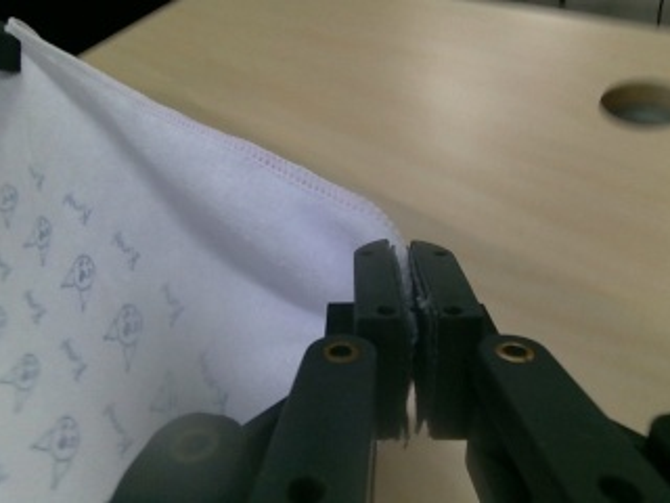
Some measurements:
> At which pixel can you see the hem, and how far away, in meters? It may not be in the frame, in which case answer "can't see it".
(262,162), 0.162 m
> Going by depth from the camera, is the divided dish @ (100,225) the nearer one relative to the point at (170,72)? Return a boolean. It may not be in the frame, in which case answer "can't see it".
can't see it
